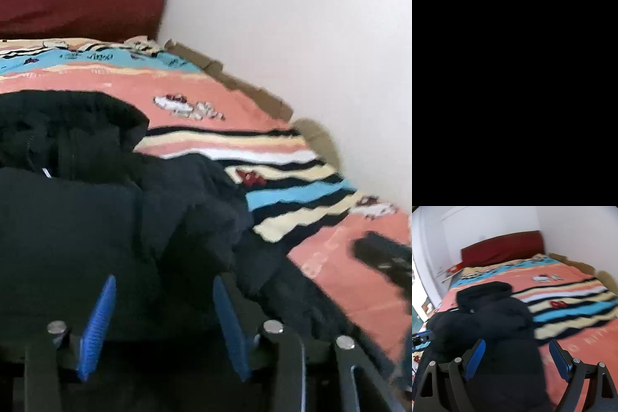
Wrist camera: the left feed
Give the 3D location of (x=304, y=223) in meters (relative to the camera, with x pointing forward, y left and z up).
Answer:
(0.508, -0.208, -0.036)

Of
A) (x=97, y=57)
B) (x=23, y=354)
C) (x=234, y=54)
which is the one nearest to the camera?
(x=23, y=354)

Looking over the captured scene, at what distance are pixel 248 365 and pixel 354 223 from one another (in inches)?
23.67

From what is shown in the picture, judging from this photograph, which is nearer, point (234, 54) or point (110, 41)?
point (234, 54)

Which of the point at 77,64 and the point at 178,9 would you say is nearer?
the point at 77,64

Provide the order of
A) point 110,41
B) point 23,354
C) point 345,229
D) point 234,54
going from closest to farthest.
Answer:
point 23,354, point 345,229, point 234,54, point 110,41

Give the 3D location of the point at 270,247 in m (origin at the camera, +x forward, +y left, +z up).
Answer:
(0.364, -0.095, -0.060)

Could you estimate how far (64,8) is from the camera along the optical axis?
94.2cm

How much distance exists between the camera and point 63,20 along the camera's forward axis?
3.251 feet

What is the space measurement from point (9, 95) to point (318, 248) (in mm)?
630

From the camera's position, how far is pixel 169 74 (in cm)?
103.7

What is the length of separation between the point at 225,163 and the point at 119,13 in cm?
135.4

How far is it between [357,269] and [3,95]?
70.6 cm

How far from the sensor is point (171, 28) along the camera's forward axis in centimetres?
136.7

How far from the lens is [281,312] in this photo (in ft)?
0.872

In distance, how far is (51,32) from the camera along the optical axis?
0.994 m

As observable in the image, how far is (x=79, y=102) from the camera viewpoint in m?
0.429

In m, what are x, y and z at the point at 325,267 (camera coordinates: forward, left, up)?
(0.406, -0.214, -0.106)

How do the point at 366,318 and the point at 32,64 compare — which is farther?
the point at 32,64

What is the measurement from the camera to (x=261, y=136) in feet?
2.663

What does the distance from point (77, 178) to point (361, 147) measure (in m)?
0.887

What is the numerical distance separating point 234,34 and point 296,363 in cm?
134.7

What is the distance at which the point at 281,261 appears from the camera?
341 mm
